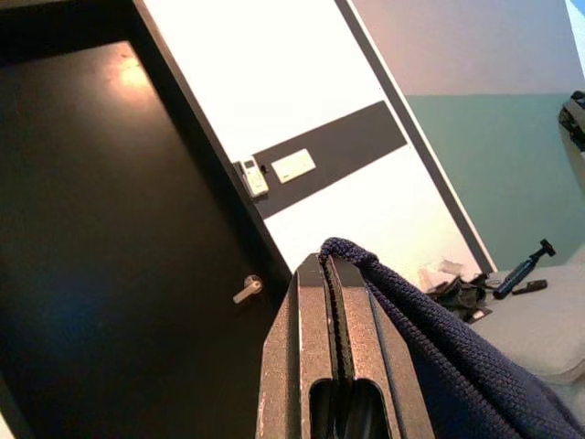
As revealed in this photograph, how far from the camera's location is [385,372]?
2.64 inches

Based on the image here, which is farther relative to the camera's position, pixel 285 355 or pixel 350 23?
pixel 350 23

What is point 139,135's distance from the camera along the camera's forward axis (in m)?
1.17

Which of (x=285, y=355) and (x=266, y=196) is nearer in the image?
(x=285, y=355)

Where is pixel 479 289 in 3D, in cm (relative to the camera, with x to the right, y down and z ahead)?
(62.9, 26.9, 122.7)

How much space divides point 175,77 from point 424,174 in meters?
0.99

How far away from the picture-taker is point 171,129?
4.002ft

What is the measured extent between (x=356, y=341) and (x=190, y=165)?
122.3cm

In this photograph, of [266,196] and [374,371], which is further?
[266,196]

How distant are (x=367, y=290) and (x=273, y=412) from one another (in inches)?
1.35

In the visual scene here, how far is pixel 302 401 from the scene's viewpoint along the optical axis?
62 mm

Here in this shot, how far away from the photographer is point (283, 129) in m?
1.30

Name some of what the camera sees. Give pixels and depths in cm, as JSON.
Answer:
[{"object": "sweater", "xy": [440, 367], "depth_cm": 8.8}]

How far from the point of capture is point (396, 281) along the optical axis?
103mm

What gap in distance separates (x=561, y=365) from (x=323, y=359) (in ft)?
3.49

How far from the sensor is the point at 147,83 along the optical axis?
121.6 centimetres

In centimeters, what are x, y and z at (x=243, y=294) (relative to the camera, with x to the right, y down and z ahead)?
(-16.7, 28.7, 123.6)

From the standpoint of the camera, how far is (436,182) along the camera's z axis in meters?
1.48
